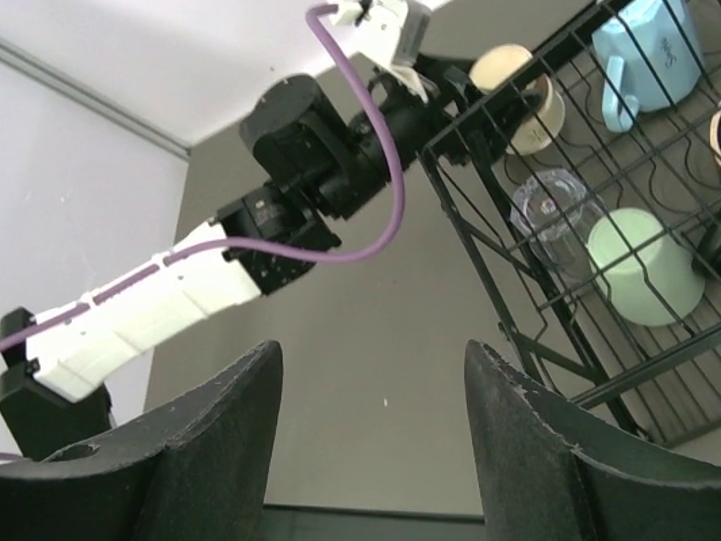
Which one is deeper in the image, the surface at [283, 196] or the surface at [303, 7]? surface at [303, 7]
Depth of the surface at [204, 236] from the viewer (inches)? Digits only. 17.4
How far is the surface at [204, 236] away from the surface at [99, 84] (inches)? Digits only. 31.2
